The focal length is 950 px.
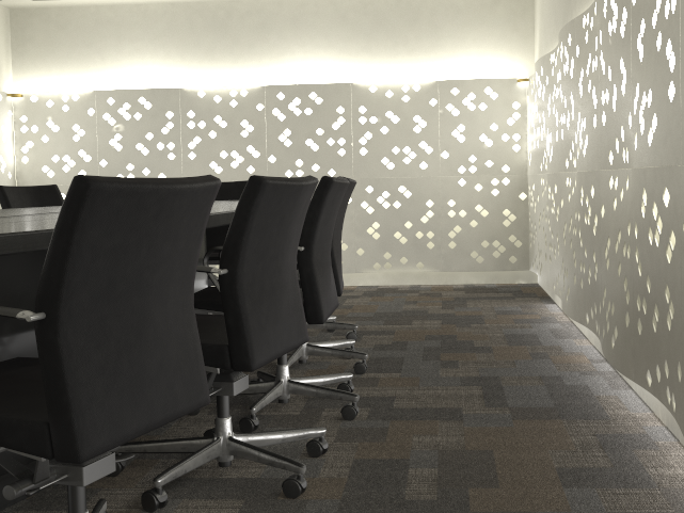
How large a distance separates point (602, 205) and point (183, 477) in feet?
5.94

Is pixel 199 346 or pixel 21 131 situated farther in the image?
pixel 21 131

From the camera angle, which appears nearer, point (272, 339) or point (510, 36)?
point (272, 339)

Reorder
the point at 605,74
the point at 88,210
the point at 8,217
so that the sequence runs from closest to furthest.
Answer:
the point at 88,210, the point at 8,217, the point at 605,74

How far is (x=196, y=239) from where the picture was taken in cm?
180

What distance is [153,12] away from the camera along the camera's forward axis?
6686 mm

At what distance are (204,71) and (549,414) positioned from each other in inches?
176

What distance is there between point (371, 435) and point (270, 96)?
4121mm

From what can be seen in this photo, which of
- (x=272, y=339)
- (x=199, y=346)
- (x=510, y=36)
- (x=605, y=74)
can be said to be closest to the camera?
(x=199, y=346)

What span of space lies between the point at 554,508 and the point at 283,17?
5086 millimetres

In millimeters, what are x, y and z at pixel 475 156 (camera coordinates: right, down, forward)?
(908, -683, 6396)

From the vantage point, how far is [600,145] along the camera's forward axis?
3389mm

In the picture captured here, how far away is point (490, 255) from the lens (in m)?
6.41

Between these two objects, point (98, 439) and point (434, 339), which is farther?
point (434, 339)

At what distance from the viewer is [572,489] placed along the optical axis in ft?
7.31

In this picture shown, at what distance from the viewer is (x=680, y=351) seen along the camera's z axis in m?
2.28

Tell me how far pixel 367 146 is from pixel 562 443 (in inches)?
160

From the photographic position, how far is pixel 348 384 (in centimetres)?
325

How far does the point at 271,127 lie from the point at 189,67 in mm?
758

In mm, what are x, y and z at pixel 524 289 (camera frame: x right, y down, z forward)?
(1204, 218, 6205)

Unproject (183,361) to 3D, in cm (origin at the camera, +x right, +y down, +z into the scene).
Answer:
(-29, 19, 178)

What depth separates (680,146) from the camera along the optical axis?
2.23 metres

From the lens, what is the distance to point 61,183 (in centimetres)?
669
